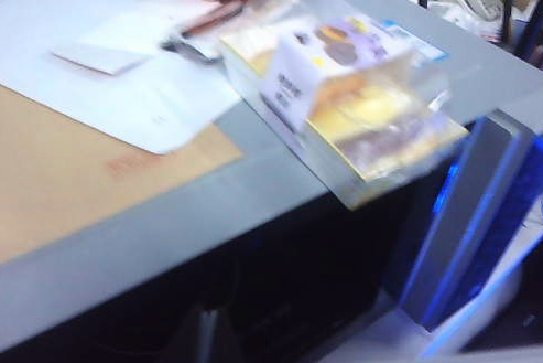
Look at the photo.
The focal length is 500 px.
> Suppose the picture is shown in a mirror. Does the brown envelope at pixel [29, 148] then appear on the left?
no
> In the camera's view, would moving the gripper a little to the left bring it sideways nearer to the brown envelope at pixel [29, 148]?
yes
